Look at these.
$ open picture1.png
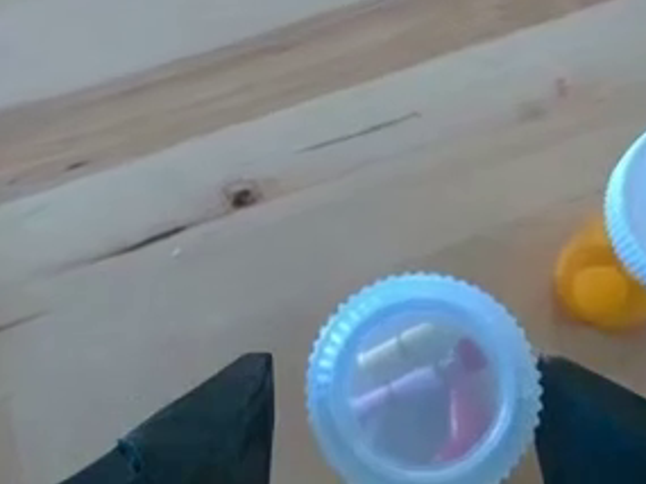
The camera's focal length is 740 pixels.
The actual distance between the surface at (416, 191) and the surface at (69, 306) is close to 82 mm.
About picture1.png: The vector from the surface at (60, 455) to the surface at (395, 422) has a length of 94 mm.
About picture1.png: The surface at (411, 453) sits 97 mm from the camera.
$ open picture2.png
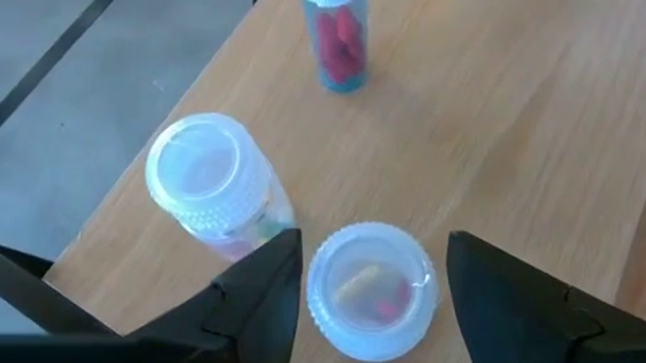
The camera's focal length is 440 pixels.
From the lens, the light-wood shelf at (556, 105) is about 175 mm away.
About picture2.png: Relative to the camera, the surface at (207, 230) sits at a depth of 130 mm.
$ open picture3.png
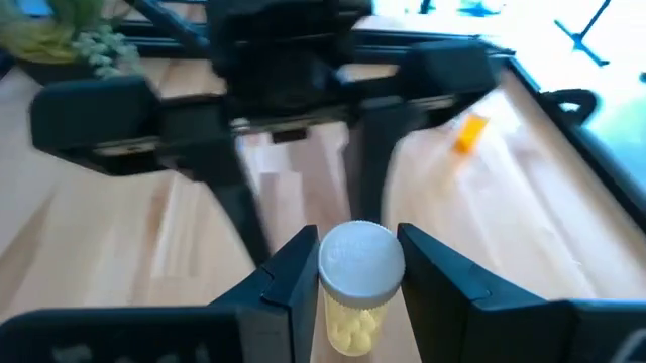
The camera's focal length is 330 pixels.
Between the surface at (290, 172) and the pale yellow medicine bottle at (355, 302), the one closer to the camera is the pale yellow medicine bottle at (355, 302).
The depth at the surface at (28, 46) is 337 mm.
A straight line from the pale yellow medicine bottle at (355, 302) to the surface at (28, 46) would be 441 mm long.
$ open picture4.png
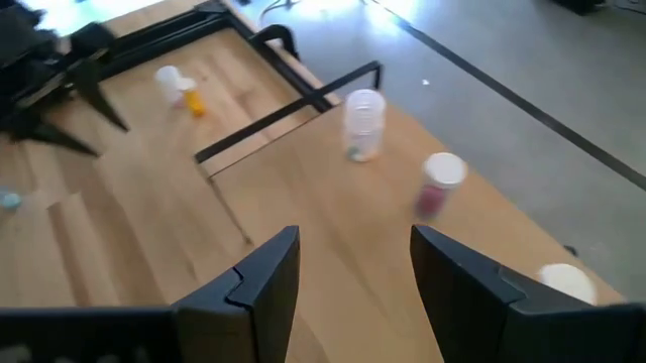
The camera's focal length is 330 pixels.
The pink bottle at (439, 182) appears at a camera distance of 224 mm.
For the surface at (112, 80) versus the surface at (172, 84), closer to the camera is the surface at (172, 84).
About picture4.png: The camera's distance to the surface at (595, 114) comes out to 1656 mm.
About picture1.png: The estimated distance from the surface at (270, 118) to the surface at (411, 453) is 95 mm.
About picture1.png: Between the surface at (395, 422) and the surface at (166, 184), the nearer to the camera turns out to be the surface at (395, 422).
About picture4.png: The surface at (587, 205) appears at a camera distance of 1389 mm.
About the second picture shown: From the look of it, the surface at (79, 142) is 1435 mm from the camera.
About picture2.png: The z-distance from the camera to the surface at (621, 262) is 149 mm.
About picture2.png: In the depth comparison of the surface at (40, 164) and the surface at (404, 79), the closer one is the surface at (404, 79).
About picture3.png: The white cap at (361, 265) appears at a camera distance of 94 mm.
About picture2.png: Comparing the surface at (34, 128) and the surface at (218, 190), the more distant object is the surface at (34, 128).
